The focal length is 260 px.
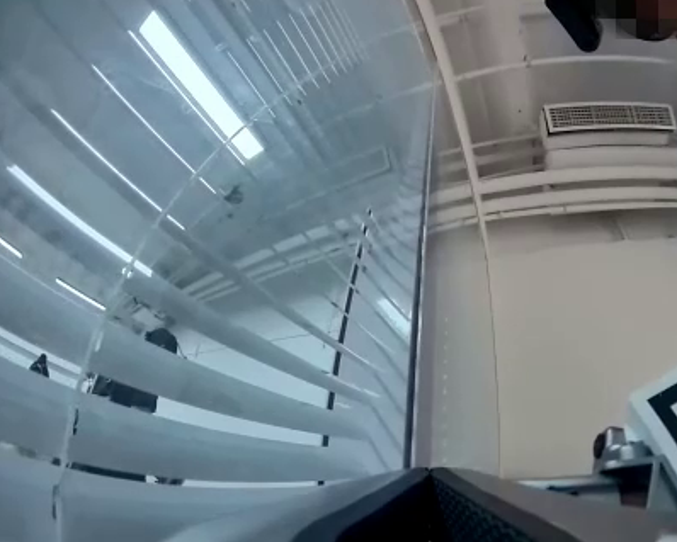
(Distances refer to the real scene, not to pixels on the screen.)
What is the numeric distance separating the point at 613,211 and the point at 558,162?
0.85 meters

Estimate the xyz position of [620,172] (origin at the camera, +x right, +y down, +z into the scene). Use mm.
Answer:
(1671, -779, 1014)

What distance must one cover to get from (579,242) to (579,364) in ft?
3.32

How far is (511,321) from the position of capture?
1.36 metres

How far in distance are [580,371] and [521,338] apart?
1.366 feet

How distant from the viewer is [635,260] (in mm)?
1071

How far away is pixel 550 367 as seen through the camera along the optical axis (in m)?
1.05

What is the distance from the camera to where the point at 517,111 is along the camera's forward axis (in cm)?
159.9

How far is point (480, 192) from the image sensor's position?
1527 mm

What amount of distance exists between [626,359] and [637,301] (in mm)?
448

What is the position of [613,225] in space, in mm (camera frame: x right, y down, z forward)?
(2078, -523, 1323)

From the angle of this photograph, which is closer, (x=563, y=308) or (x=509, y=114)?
(x=563, y=308)

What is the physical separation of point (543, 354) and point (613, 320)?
54.5cm

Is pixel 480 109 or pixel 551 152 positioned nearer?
pixel 551 152

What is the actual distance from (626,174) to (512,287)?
1127mm

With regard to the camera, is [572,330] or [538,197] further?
[538,197]

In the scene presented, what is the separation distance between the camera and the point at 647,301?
0.88 m

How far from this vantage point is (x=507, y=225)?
1867 mm

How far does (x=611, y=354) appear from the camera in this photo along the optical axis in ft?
2.86

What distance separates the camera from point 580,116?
1.05 meters

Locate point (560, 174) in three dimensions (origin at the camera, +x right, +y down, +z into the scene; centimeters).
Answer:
(131.9, -71.0, 123.6)
